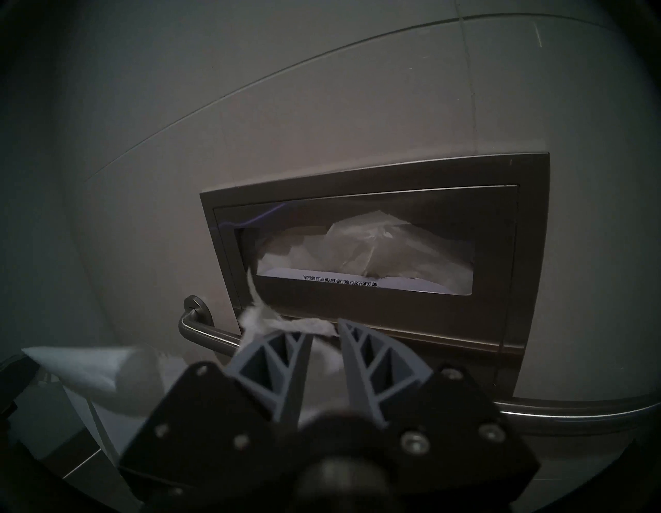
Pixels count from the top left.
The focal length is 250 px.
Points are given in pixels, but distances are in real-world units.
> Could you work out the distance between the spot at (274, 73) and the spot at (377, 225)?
21.0 centimetres
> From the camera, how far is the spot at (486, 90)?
18.3 centimetres
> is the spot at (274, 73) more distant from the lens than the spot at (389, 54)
Yes
